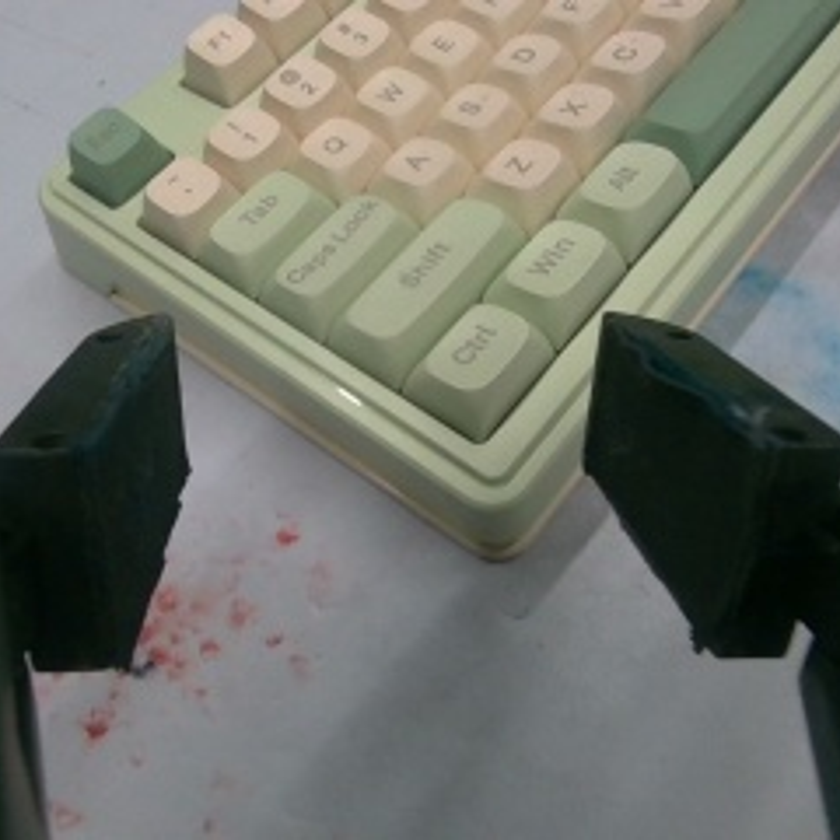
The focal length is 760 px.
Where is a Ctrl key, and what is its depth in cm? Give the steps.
Location: (488, 358)
Edge pixels: (441, 418), (520, 319)
Size in pixels = sqrt((520 - 441)^2 + (418 - 319)^2) = 127 px
Physical size: about 2.2 cm
Depth = focal length * physical size / size in pixels = 760 * 2.2 / 127 = 13.2 cm
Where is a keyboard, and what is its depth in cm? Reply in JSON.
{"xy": [404, 180], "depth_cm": 15.4}
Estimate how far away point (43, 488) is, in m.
0.08
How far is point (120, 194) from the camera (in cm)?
17.3
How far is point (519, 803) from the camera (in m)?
0.12
